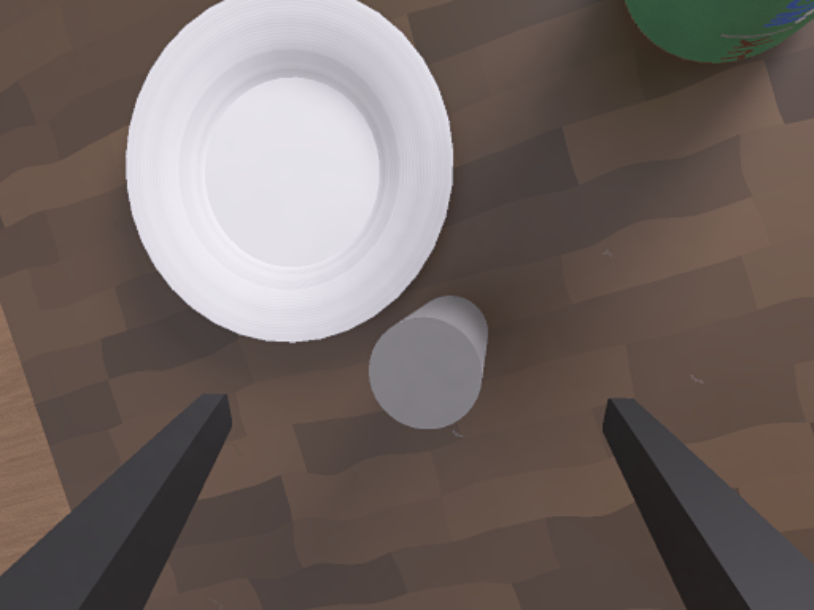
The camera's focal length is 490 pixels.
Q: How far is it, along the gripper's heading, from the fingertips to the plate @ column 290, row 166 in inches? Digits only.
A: 5.2
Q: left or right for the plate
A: left
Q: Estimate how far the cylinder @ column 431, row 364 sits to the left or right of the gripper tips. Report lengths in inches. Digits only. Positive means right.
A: 0.2
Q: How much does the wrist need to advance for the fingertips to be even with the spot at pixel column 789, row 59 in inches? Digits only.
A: 4.6
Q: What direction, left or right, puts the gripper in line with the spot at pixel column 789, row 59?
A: right
